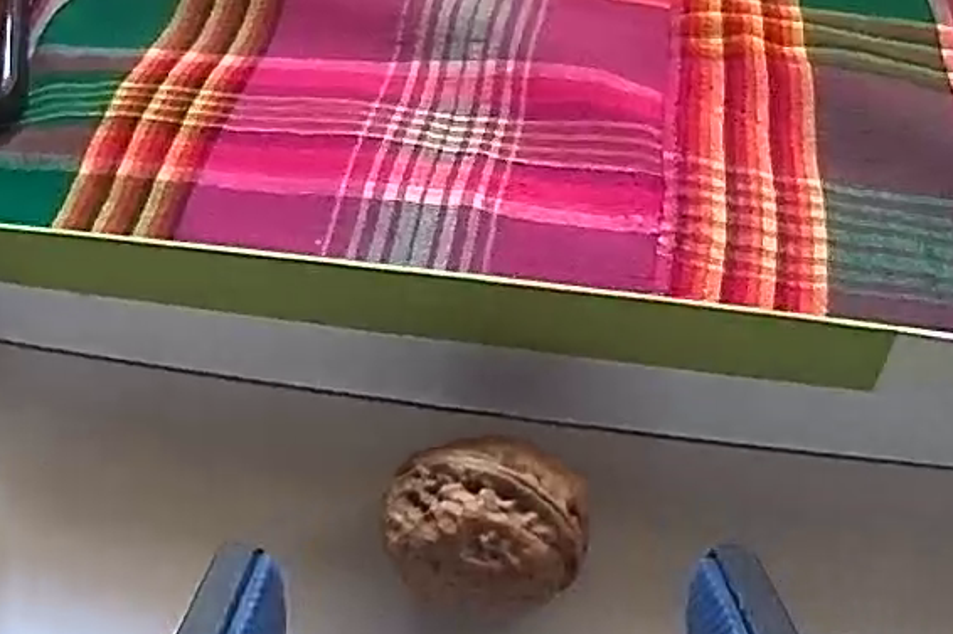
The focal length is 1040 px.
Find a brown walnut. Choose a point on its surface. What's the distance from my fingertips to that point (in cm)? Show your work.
Where the fingertips would meet: pixel (486, 596), depth ≈ 12.9 cm
Brown walnut: pixel (485, 530), depth ≈ 13.5 cm
Forward = object depth − fingertip depth = 13.5 − 12.9 = 0.6 cm
Right of the fingertips ≈ 0.0 cm
Down from the fingertips ≈ -0.7 cm
Total distance = √(forward² + right² + down²) = √(0.6² + 0.0² + (-0.7)²) = 0.9 cm
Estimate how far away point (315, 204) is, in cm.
20.5
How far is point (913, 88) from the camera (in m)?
0.221
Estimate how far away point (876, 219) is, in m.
0.197
